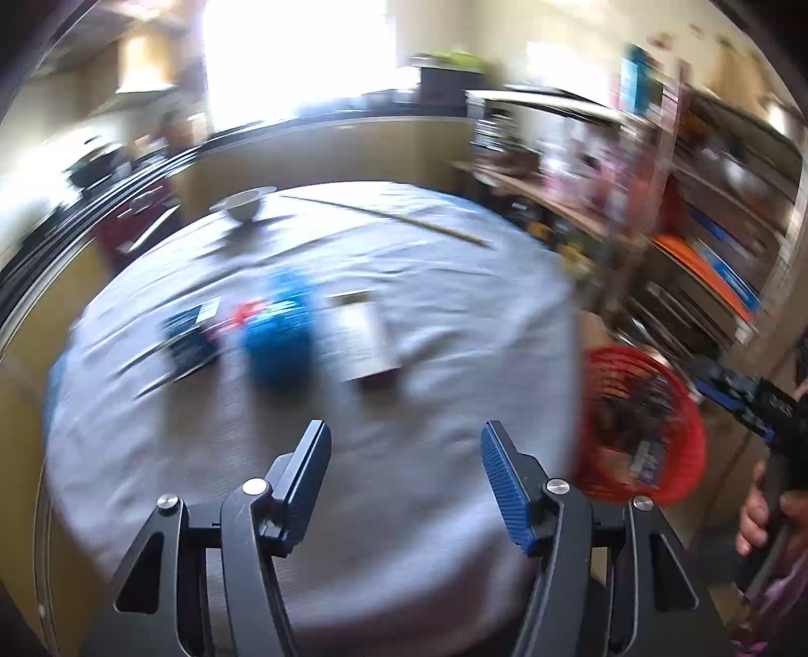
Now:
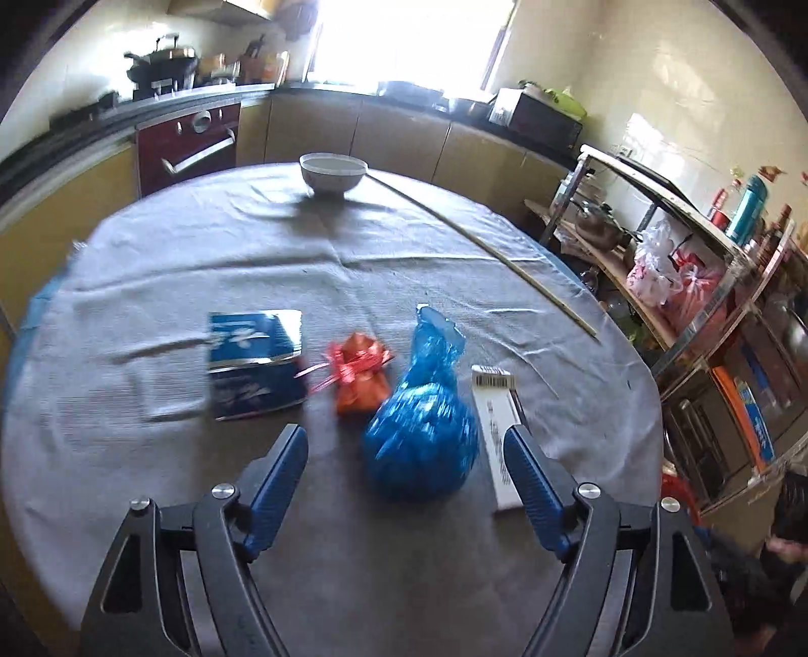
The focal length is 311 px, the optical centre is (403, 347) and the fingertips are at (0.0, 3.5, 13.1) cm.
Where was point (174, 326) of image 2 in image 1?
[149, 342]
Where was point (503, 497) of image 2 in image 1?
[356, 372]
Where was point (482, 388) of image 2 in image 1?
[344, 306]
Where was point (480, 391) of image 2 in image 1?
[341, 308]
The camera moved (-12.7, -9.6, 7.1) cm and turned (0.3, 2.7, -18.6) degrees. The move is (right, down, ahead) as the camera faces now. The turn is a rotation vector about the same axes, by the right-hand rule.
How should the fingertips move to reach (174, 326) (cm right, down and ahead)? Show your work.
Same point in image 1: (149, 342)
Lens distortion: too large to triangulate
Depth ≈ 22.4 cm
Right of the camera ≈ -20.6 cm
Down from the camera ≈ -1.9 cm
Offset = (right, down, depth) − fingertips = (-20.6, -1.9, 22.4) − (0.0, 3.5, 13.1) = (-20.6, -5.4, 9.3) cm
Is that point where the fingertips would close? no
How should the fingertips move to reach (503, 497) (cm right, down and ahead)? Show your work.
Same point in image 1: (356, 372)
Lens distortion: too large to triangulate
Depth ≈ 18.9 cm
Right of the camera ≈ 6.9 cm
Down from the camera ≈ 10.4 cm
Offset = (right, down, depth) − fingertips = (6.9, 10.4, 18.9) − (0.0, 3.5, 13.1) = (6.9, 6.9, 5.8) cm
Is that point where the fingertips would close? no
